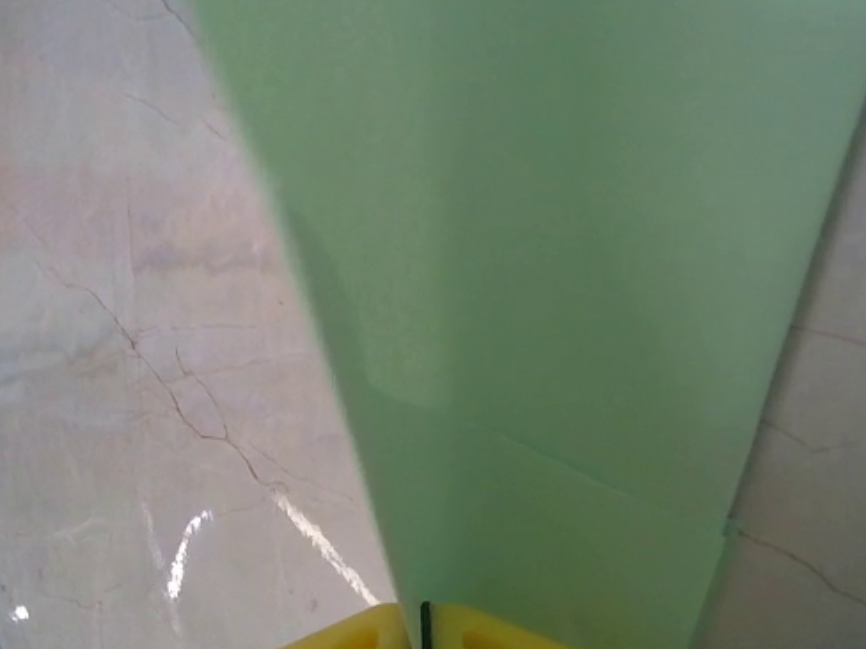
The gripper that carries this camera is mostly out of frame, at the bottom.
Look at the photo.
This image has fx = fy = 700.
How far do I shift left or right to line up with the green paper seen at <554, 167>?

right: 0.016 meters

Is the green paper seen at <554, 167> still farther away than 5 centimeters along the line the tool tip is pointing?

no

